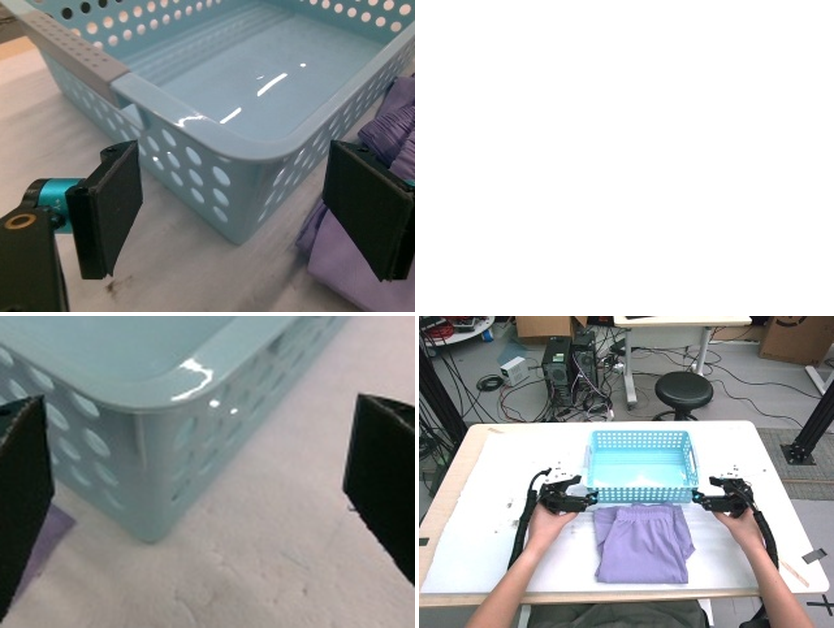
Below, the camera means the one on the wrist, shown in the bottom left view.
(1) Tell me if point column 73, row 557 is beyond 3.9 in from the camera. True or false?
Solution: true
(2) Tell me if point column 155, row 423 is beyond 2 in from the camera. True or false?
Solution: true
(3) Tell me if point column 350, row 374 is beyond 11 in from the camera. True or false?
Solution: false
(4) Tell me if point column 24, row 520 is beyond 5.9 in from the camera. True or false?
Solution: false
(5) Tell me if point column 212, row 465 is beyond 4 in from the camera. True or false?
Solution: true
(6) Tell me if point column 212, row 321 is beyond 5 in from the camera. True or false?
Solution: true
